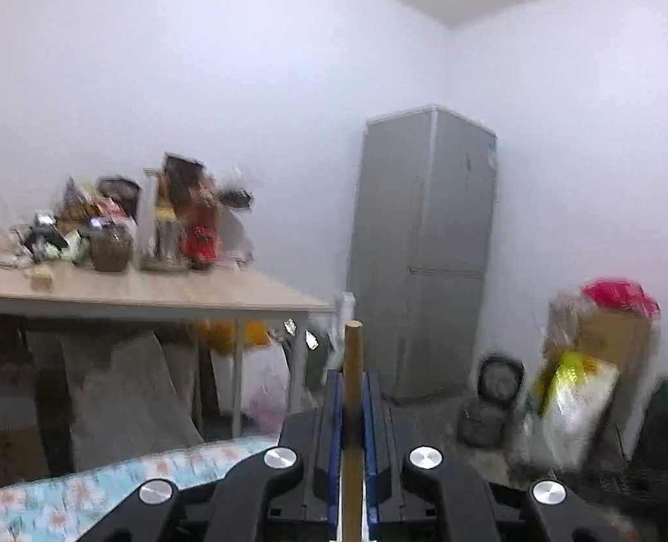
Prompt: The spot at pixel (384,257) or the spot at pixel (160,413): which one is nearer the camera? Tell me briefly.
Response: Looks like the spot at pixel (160,413).

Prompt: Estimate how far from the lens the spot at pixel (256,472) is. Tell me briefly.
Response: Somewhere near 0.07 m.

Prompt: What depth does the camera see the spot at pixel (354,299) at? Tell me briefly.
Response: The depth is 2.47 m.

